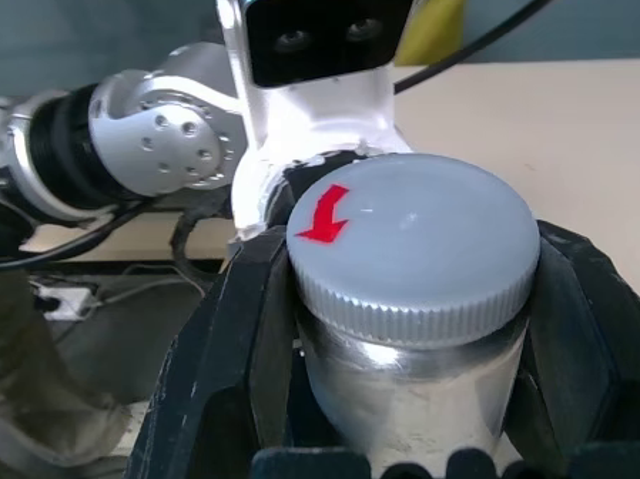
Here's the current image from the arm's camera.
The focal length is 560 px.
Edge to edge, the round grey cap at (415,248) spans 5.1 cm.
